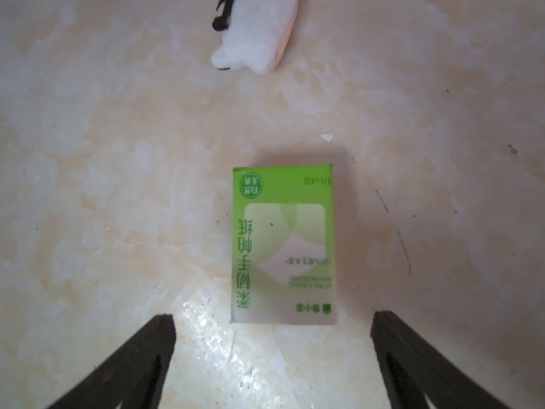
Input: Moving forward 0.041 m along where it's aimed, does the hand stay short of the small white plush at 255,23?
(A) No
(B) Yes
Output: B
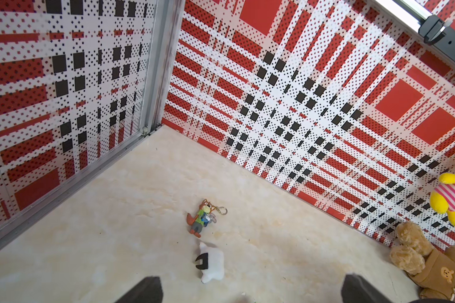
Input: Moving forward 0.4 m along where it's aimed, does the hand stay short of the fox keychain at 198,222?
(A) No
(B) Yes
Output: A
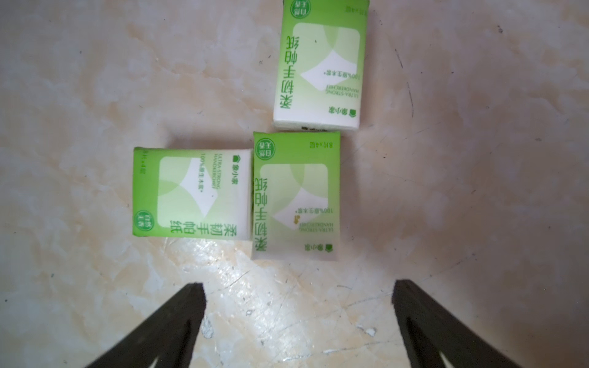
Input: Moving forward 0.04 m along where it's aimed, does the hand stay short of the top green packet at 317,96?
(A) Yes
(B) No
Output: A
